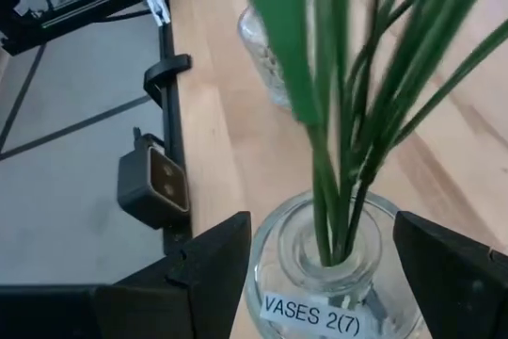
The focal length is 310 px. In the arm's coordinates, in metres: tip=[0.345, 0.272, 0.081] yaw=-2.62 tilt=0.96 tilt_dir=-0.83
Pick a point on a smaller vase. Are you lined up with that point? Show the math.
Smaller vase: pixel (250, 28)
Where the gripper would land, going straight down: (327, 233)
Error right in the picture ≈ -0.051 m
Error up in the picture ≈ 0.168 m
Picture right, in the arm's axes = (cos(yaw), sin(yaw)) = (cos(-2.62), sin(-2.62)) = (-0.867, -0.498)
Picture up, in the arm's axes = (-sin(yaw), cos(yaw)) = (0.498, -0.867)
Move = error right × picture right + error up × picture up = -0.051 × (-0.867, -0.498) + 0.168 × (0.498, -0.867) = (0.128, -0.120) m
Goal = tip + move = (0.345, 0.272) + (0.128, -0.120) = (0.473, 0.152) m
Length of the move = √(0.128² + (-0.120)²) = 0.175 m
Lined up (within 0.02 m)? 0.175 ≥ 0.02, so no
